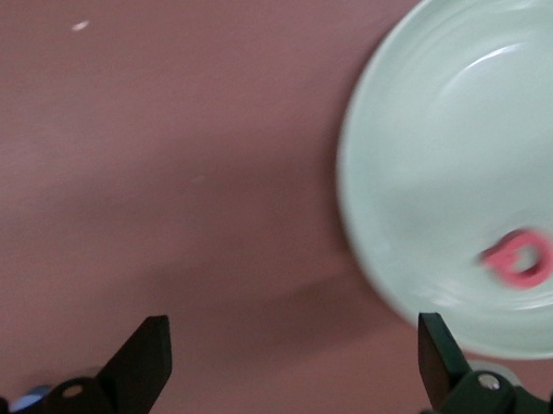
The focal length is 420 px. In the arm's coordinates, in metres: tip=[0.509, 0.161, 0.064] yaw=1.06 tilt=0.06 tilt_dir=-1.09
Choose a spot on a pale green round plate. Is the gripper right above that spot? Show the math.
Pale green round plate: at (508, 109)
Where the gripper would land: (304, 255)
Error right in the picture ≈ 0.106 m
Error up in the picture ≈ 0.079 m
Picture right, in the arm's axes = (cos(yaw), sin(yaw)) = (cos(1.06), sin(1.06)) = (0.489, 0.872)
Picture up, in the arm's axes = (-sin(yaw), cos(yaw)) = (-0.872, 0.489)
Move = error right × picture right + error up × picture up = 0.106 × (0.489, 0.872) + 0.079 × (-0.872, 0.489) = (-0.017, 0.131) m
Goal = tip + move = (0.509, 0.161) + (-0.017, 0.131) = (0.492, 0.292) m
Distance to move = √((-0.017)² + 0.131²) = 0.132 m
Lined up (within 0.02 m)? 0.132 ≥ 0.02, so no
